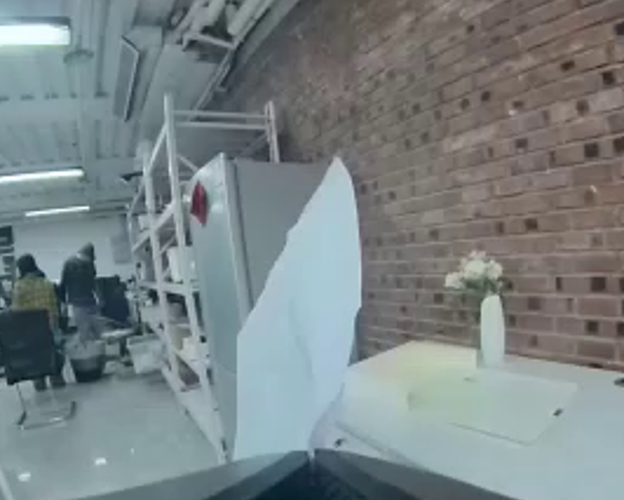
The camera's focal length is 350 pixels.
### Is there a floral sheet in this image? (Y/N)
N

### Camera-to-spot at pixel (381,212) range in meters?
1.50 m

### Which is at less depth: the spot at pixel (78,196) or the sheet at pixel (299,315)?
the sheet at pixel (299,315)

